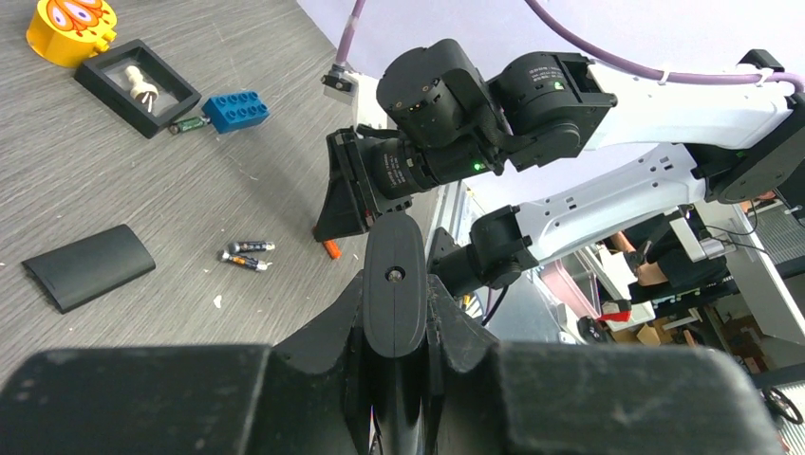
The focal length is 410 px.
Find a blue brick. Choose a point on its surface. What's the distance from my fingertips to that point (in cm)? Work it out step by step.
Where the fingertips would meet: at (393, 279), depth ~ 14.9 cm
Blue brick: at (235, 111), depth ~ 41.8 cm
Forward = object depth - fingertip depth = 41.8 - 14.9 = 26.9 cm
Right of the fingertips ~ -16.7 cm
Down from the fingertips ~ -13.9 cm
Straight-line distance = sqrt(forward**2 + right**2 + down**2) = sqrt(26.9**2 + (-16.7)**2 + (-13.9)**2) = 34.6 cm
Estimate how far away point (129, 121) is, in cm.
34.1
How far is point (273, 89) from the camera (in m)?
0.52
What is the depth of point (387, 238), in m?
0.10
